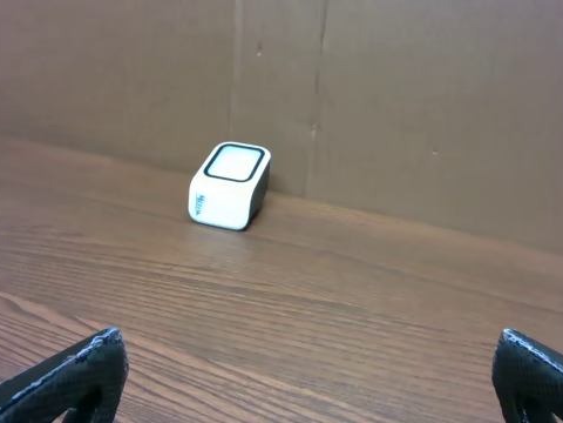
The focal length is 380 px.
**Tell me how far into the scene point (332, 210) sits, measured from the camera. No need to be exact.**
62 cm

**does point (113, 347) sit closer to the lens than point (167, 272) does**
yep

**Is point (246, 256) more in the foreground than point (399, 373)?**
nope

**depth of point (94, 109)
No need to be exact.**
76 cm

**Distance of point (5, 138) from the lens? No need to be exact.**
82 cm

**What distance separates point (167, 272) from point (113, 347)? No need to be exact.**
36 cm

